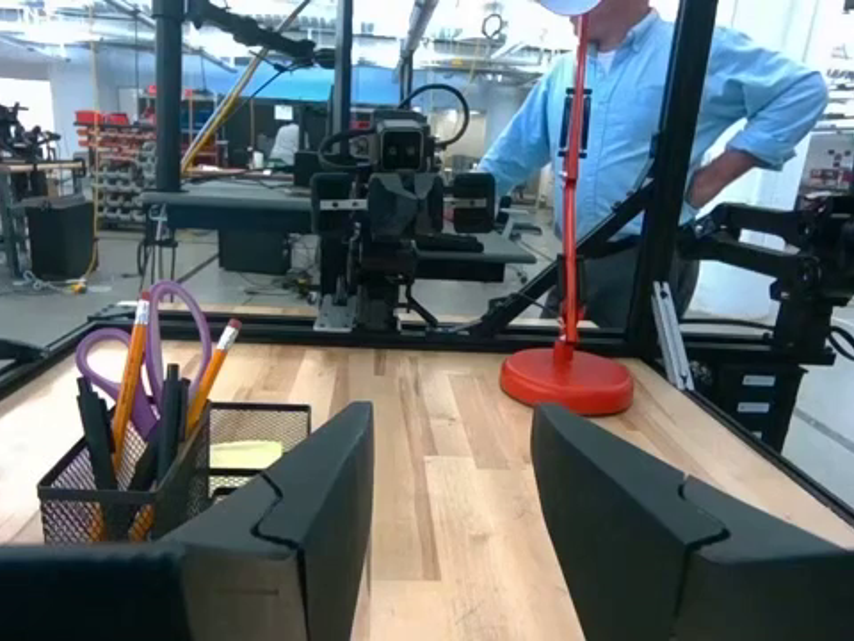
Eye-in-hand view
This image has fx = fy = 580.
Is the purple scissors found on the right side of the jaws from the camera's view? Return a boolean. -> False
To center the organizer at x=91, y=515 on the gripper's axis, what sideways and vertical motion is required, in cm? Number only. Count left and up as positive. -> (16.7, -13.1)
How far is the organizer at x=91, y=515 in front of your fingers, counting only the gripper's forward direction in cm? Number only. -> 13.9
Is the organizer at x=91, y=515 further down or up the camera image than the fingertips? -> Down
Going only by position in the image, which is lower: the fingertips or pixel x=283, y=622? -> Pixel x=283, y=622
